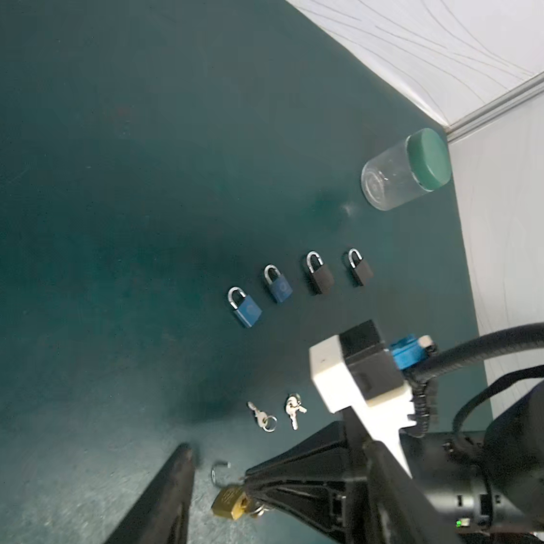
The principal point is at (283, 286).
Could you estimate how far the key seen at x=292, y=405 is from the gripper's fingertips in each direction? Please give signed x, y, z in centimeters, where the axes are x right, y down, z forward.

(1.7, 8.4, 27.5)

